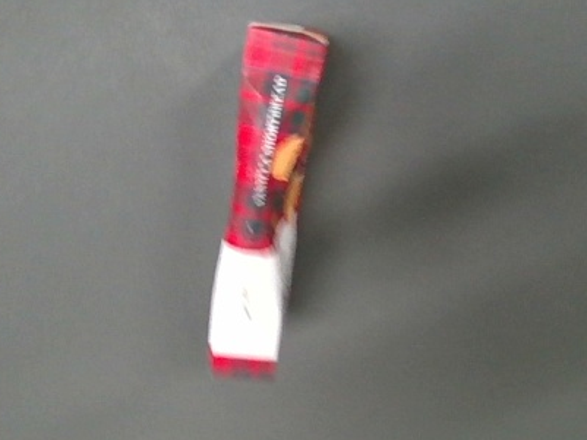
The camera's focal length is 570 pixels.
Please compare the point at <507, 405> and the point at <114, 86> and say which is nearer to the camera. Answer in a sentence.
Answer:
The point at <114, 86> is nearer the lens.
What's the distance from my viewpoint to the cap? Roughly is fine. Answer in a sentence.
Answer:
I can't see the cap here.
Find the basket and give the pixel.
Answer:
I can't see the basket here.
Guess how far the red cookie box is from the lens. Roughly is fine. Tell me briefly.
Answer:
15 inches or so.
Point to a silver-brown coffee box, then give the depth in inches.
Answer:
I'd need a view that shows the silver-brown coffee box, and this one doesn't.
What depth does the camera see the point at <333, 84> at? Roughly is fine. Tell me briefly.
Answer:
16 inches, roughly.
